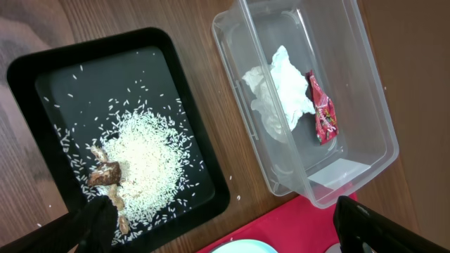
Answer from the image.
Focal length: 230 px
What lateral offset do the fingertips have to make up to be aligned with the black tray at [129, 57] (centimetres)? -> left by 13.7
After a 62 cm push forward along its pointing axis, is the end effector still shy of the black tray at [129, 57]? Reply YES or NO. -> NO
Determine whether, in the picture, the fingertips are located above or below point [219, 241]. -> above
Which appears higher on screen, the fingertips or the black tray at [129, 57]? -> the black tray at [129, 57]
